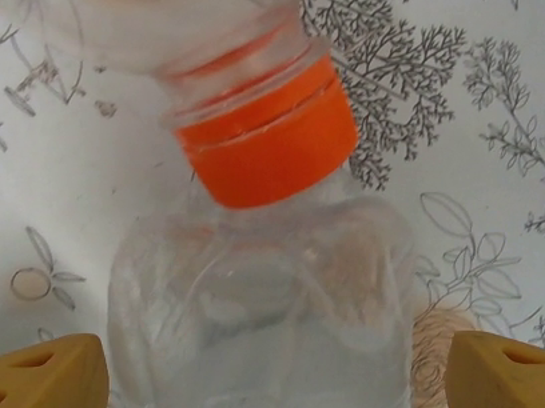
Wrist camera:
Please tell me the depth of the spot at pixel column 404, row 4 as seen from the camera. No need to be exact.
~5 inches
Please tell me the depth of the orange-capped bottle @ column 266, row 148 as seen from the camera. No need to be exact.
~3 inches
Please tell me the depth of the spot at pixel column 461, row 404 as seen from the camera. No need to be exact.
~4 inches
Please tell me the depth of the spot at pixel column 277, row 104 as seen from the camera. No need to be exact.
~3 inches
